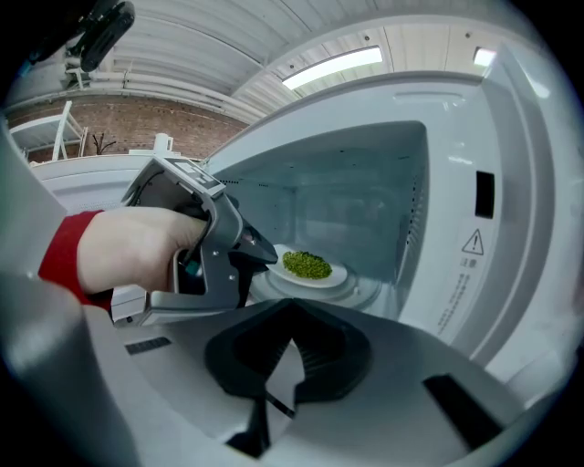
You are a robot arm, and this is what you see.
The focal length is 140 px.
Q1. Hey, which is nearer the camera, the point at (170, 172) or the point at (226, 108)?
A1. The point at (170, 172) is the nearer one.

Q2. Hey, which is nearer the camera, the point at (192, 147) or the point at (192, 268)?
A2. The point at (192, 268) is the nearer one.

Q3. Hey, which is nearer the camera, the point at (191, 269) or the point at (182, 210)?
A3. The point at (191, 269) is the nearer one.

Q4. Please tell me the depth of the point at (192, 176) as seen from the camera.
A4. Looks like 0.106 meters.

Q5. In three-dimensional space, how far apart are the point at (192, 147) and the point at (226, 108)?
A5. Roughly 0.782 meters in a straight line.

Q6. Tell me how far it is between the point at (170, 172) and the point at (191, 269).
A6. Roughly 0.081 meters in a straight line.

Q7. Estimate, in the real 3D scene, the distance from the point at (192, 176) to the point at (182, 210).
A7. Estimated: 0.034 meters.

